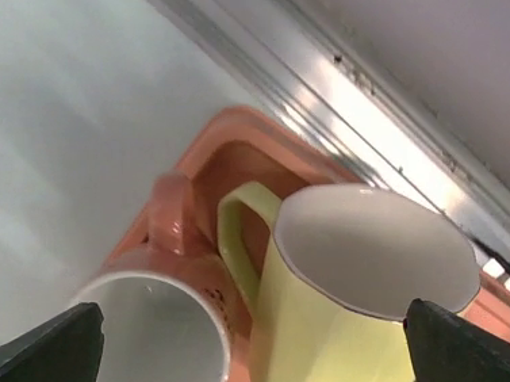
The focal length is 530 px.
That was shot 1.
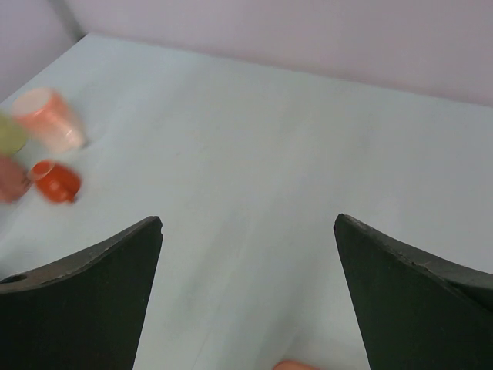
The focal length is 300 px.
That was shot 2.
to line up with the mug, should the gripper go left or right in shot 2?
Left
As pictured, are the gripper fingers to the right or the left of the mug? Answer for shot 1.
Left
